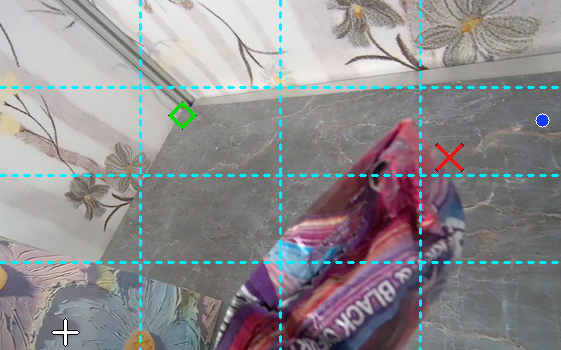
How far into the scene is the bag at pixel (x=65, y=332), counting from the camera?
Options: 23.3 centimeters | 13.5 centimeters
23.3 centimeters
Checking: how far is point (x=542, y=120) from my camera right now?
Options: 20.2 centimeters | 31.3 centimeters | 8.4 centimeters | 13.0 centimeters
31.3 centimeters
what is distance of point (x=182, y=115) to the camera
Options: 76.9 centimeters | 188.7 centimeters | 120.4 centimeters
76.9 centimeters
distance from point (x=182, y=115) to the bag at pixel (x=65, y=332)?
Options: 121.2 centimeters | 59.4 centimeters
59.4 centimeters
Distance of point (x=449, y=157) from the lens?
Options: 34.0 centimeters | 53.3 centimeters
34.0 centimeters
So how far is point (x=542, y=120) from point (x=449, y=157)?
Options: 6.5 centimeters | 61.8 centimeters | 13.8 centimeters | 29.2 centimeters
6.5 centimeters
